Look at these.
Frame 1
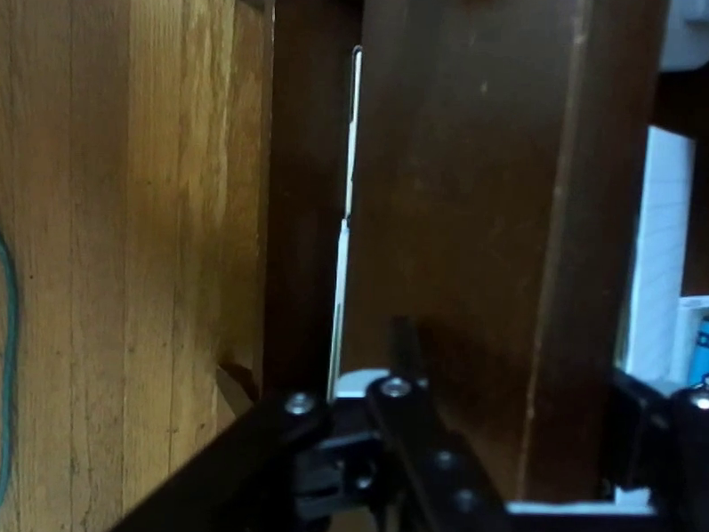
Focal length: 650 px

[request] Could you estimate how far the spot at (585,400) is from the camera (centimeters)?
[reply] ~12.8 centimetres
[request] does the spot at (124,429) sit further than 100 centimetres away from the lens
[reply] No
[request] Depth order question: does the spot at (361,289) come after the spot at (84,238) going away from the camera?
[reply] No
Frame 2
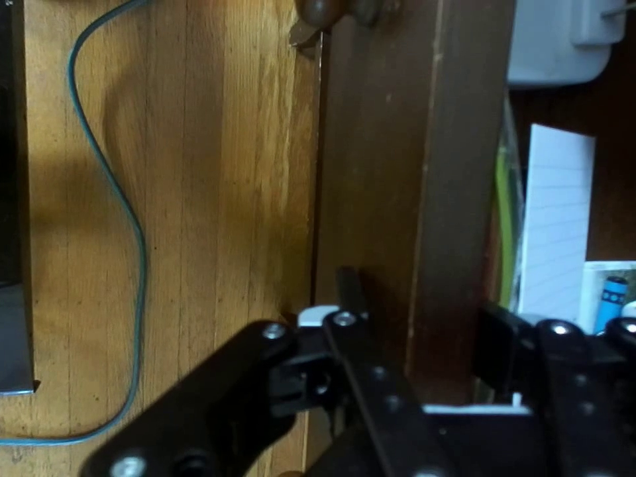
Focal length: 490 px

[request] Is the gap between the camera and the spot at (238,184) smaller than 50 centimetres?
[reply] No
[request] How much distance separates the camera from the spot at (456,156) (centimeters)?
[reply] ~10.9 centimetres
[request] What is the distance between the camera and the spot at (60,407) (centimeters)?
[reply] ~72.2 centimetres
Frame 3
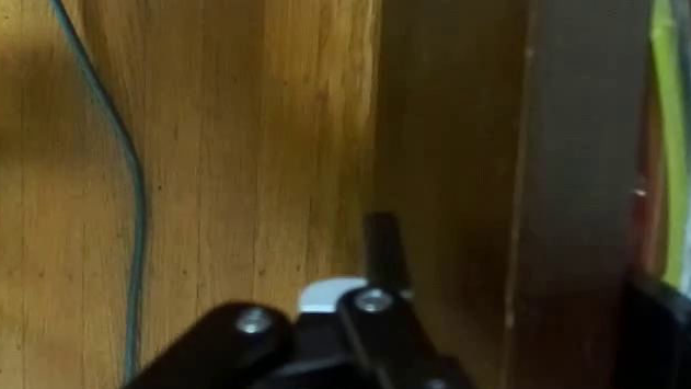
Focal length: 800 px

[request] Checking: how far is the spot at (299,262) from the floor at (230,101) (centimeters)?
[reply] ~17.1 centimetres
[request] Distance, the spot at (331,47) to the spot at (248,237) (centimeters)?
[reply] ~19.7 centimetres
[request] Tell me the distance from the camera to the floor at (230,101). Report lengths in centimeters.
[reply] ~74.1 centimetres
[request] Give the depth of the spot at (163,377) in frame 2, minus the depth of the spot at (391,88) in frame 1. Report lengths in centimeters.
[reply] 56.6 centimetres
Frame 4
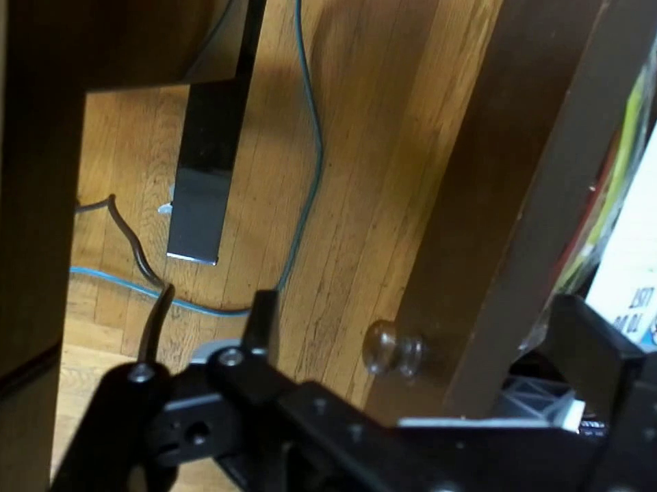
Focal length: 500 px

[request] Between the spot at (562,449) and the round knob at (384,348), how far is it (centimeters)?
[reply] ~14.9 centimetres
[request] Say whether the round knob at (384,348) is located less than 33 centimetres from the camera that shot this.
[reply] Yes
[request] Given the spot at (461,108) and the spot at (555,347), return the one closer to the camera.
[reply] The spot at (555,347)
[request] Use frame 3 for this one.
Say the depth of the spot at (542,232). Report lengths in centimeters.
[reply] ~11.2 centimetres
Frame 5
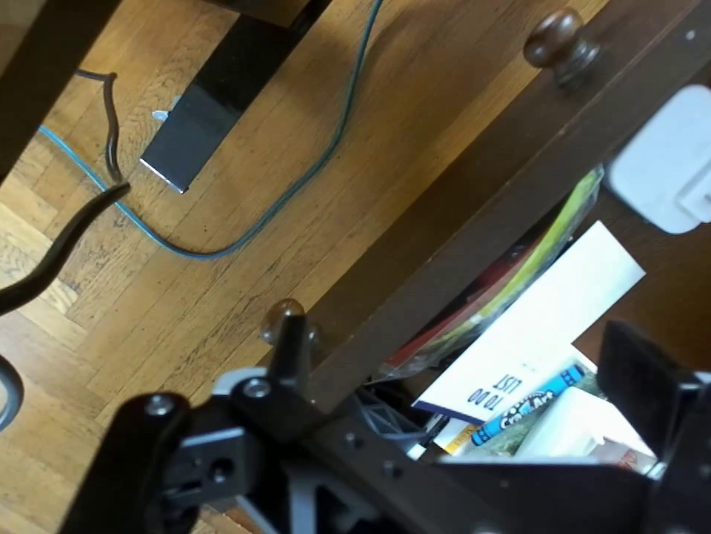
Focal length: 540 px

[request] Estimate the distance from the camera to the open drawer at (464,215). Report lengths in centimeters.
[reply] ~22.6 centimetres
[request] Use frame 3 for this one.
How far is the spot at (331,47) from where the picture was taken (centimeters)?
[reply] ~75.1 centimetres
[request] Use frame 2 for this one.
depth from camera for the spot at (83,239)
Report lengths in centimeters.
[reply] ~69.0 centimetres
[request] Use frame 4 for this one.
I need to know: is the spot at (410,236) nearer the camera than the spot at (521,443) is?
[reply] No
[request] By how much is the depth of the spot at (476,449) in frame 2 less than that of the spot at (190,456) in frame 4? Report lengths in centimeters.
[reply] 2.8 centimetres
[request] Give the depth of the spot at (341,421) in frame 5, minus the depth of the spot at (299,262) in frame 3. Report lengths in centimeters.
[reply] -68.9 centimetres
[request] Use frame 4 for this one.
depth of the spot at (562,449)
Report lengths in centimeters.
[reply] ~9.0 centimetres
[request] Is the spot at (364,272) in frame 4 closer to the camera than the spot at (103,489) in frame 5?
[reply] No
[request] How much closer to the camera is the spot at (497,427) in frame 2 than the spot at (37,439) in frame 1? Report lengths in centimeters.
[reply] 60.5 centimetres
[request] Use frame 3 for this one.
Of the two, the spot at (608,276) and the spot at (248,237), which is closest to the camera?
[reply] The spot at (608,276)
